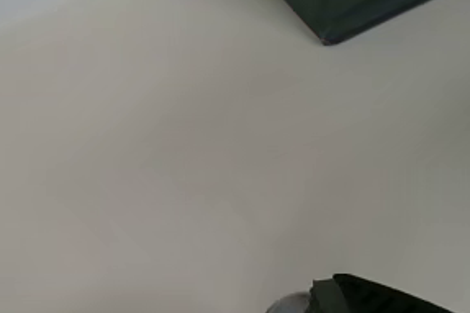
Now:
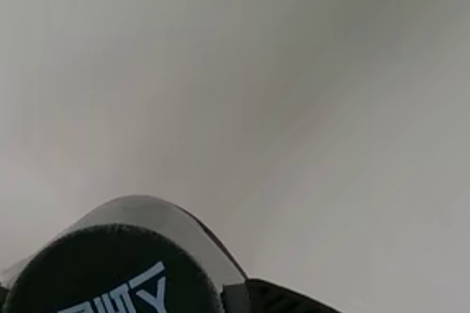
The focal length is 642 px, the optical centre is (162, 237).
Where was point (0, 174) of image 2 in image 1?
[214, 217]
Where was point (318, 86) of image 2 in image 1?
out of view
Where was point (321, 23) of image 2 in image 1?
out of view
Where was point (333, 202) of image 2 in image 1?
out of view
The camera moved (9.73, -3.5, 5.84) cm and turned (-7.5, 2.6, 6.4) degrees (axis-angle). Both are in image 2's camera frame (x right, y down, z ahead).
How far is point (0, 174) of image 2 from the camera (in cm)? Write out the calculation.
Match in image 1: (214, 217)
Lens distortion: small
Corrected for the turn = (214, 217) rotated by (7.5, -2.6, -6.4) degrees = (178, 128)
Shift in x = 178 − 0 = 178 px
Pixels from centre = 178 − 162 = 16 px
Depth = (focal length × move right − pixels from centre × move ahead) ÷ shift = (642 × 9.73 − 16 × 5.84) ÷ 178 = (6246.66 − 93.44) ÷ 178 = 6153.22 ÷ 178 = 34.6 cm
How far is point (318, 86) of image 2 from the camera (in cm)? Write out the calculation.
Match in image 1: out of view, so can't triangulate
Estimated depth ≈ 36.2 cm
